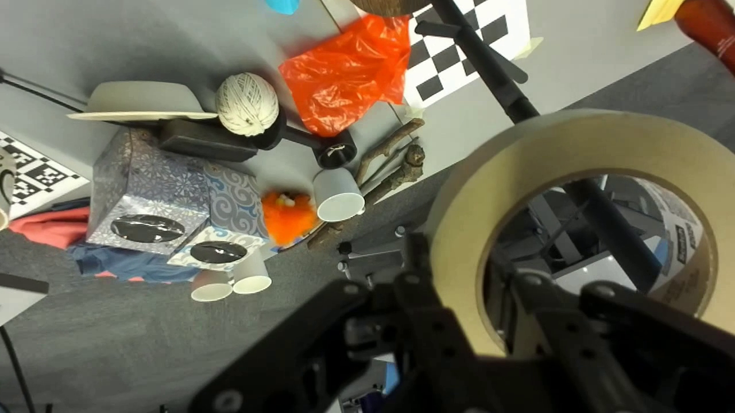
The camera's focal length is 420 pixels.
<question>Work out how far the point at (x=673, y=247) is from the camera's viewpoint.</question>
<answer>16.4 centimeters.</answer>
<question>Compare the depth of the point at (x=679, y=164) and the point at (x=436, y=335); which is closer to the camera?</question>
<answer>The point at (x=436, y=335).</answer>
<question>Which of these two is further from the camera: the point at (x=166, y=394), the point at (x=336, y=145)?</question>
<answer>The point at (x=166, y=394).</answer>
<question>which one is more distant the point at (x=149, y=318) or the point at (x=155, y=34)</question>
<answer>The point at (x=149, y=318).</answer>
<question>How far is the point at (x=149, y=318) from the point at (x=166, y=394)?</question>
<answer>203.3 centimeters.</answer>
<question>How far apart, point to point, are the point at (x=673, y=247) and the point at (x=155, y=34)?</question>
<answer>54.3 centimeters.</answer>
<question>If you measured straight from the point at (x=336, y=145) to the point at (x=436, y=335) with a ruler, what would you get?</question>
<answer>60.7 centimeters.</answer>
